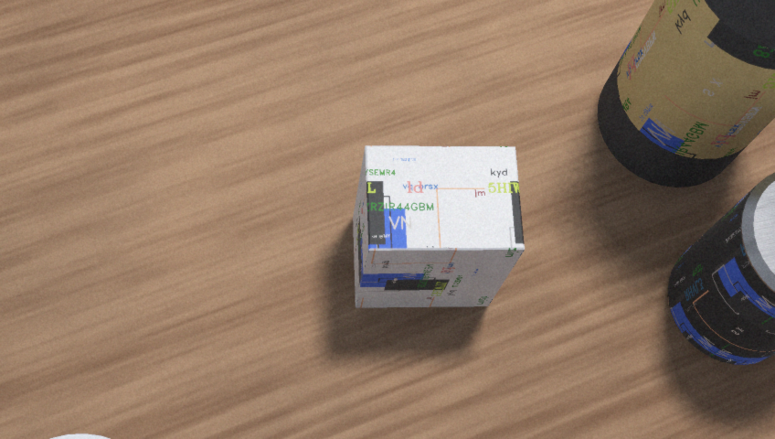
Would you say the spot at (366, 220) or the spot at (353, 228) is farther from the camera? spot at (353, 228)
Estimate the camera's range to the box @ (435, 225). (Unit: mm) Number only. 488
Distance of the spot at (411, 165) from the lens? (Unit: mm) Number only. 498
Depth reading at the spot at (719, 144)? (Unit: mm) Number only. 560
